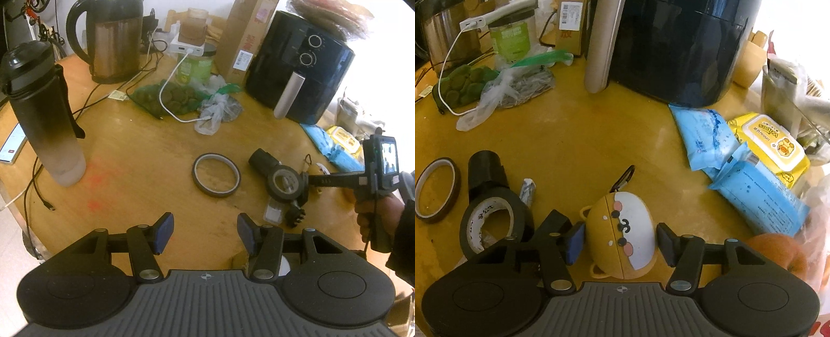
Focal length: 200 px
Which sits in front relative to the camera, the black tape roll at 494,221 or the bear-shaped case at 623,234? Return JSON.

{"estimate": "bear-shaped case"}

What is the depth value of the black cylinder at 486,170? In centimeters, please. Return JSON.

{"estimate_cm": 15.5}

Which is the far one, the spot at pixel 775,124 or the spot at pixel 763,228? Return JSON.

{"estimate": "spot at pixel 775,124"}

what is distance between the black cylinder at 486,170 and the spot at pixel 776,121
In centimeters, please. Return JSON.

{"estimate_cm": 37.9}

Using depth, how far is the black tape roll at 494,221 from the bear-shaped case at 623,234? In centimeters, please. Return JSON.

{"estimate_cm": 13.3}

Please verify whether the lens is less than 14 centimetres from the spot at pixel 637,155. Return JSON.

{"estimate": false}

From the camera's point of view, is the spot at pixel 778,121 or the spot at pixel 789,162 farther away? Return JSON.

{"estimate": "spot at pixel 778,121"}

From this vantage point, how far off is the spot at pixel 539,171? In centimeters, please. Return JSON.

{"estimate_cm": 20.5}

